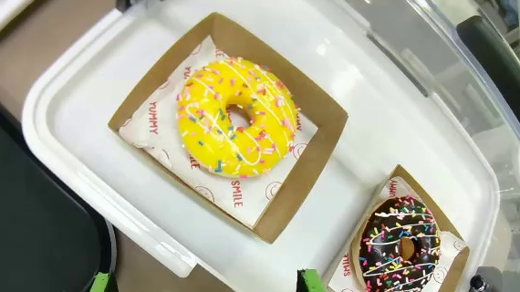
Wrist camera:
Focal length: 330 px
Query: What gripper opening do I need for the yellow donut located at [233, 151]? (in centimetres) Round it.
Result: 9
